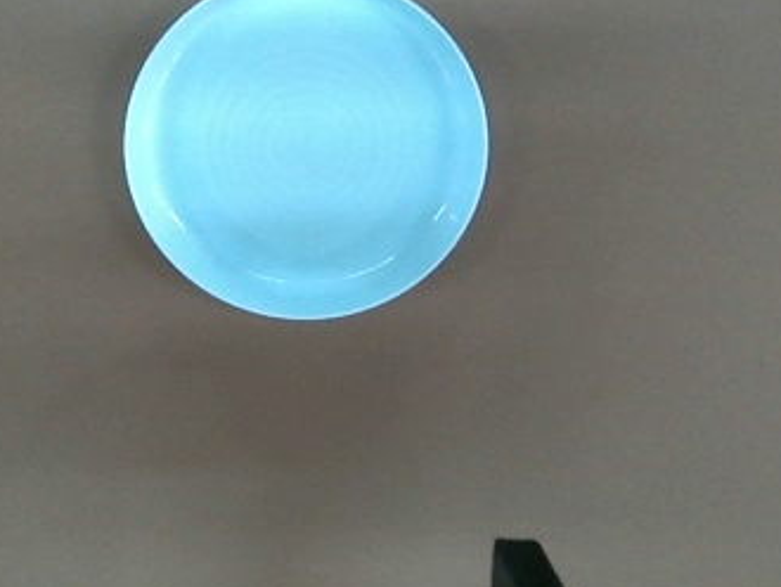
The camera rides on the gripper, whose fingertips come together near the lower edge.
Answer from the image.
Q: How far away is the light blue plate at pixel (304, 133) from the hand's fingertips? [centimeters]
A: 33.1 centimeters
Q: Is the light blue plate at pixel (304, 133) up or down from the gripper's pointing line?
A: up
